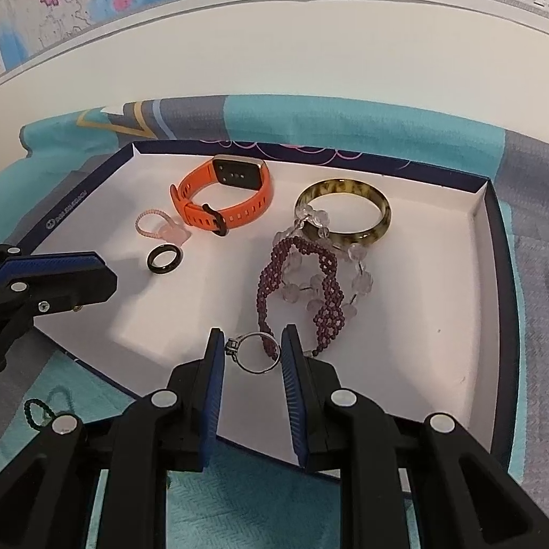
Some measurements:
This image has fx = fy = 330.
width (the orange watch at pixel (240, 172)) (mm): 66
the orange watch at pixel (240, 172) depth estimate (mm): 229
